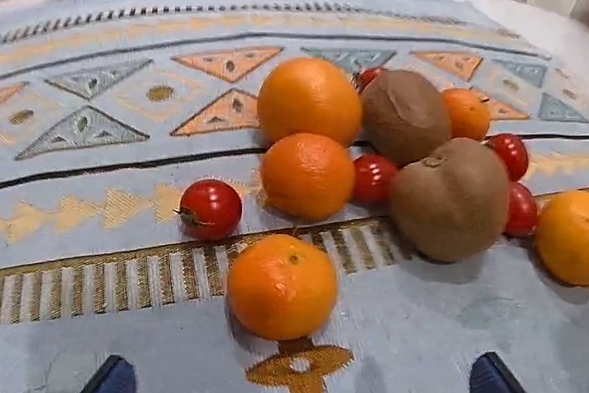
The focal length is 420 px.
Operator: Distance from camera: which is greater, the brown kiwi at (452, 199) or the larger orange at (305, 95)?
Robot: the larger orange
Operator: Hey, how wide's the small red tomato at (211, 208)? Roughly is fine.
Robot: 0.03 metres
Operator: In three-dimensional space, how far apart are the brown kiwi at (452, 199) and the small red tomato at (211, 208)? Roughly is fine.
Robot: 0.11 metres
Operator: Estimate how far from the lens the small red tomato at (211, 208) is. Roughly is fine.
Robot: 0.18 metres
